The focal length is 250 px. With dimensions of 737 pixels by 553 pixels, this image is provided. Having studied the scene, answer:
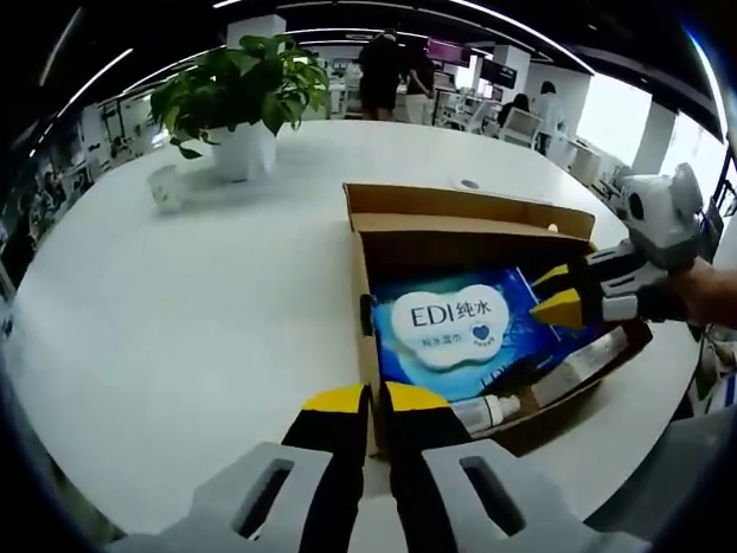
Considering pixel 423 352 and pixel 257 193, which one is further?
pixel 257 193

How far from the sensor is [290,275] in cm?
28.1

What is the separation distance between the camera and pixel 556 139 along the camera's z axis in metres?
2.656

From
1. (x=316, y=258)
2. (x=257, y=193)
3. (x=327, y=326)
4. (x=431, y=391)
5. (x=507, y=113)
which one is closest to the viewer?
(x=431, y=391)

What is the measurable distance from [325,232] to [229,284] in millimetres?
146

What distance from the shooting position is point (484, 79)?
2541 millimetres

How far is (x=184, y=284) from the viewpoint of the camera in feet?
0.852

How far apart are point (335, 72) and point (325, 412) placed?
250.47 inches

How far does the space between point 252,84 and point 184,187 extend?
31.4 cm

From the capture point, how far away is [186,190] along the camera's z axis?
0.440 metres

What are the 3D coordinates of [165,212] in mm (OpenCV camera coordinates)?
(-409, -126, 368)

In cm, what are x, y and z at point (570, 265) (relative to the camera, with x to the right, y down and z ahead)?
(19.4, -1.0, 18.4)

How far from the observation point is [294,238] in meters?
0.327

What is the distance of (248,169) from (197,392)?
41.9 cm

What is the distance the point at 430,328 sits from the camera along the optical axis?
20.4 centimetres

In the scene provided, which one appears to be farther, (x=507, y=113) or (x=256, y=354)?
(x=507, y=113)

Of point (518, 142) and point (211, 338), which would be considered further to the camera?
point (518, 142)

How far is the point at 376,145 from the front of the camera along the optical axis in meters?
0.631

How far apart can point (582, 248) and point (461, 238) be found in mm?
187

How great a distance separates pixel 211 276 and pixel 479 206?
392mm

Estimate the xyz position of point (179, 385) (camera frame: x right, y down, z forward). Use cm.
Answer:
(-18.5, 10.6, 17.5)

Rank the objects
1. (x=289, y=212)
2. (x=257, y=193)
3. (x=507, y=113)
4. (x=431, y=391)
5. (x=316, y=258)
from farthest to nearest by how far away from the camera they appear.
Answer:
(x=507, y=113) > (x=257, y=193) > (x=289, y=212) > (x=316, y=258) > (x=431, y=391)

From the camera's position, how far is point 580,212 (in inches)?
9.59
